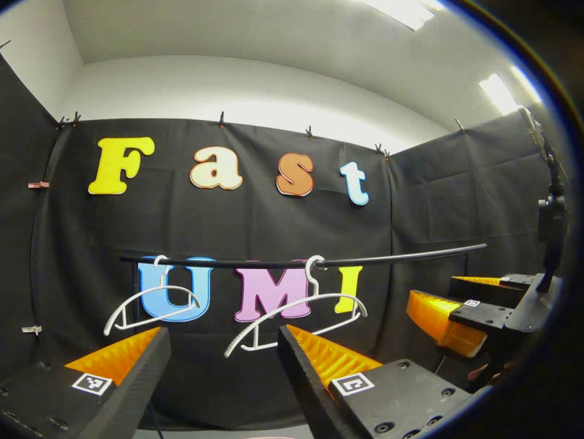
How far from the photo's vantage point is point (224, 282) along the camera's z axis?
90.5 centimetres

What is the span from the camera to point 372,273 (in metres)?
1.217

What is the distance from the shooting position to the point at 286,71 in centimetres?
173.3

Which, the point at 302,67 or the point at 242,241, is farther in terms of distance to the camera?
the point at 302,67

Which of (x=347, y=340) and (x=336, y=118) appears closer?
(x=347, y=340)

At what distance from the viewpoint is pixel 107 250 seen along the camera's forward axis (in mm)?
704

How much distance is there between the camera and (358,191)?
1.327 meters

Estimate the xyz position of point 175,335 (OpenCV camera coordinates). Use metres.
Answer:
(-0.446, 0.560, 0.756)

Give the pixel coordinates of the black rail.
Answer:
[302, 264]

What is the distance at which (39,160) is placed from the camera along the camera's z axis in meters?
0.534

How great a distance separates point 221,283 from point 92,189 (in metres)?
0.751

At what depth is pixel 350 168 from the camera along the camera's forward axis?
133.7cm

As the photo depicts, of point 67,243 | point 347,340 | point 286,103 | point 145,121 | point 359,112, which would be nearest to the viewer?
point 67,243

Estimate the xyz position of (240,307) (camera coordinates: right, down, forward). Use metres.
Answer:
(-0.202, 0.430, 0.915)

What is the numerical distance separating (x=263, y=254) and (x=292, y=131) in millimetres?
788

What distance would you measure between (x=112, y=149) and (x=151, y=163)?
0.727ft

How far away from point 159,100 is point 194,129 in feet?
2.268

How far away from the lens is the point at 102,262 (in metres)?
0.686
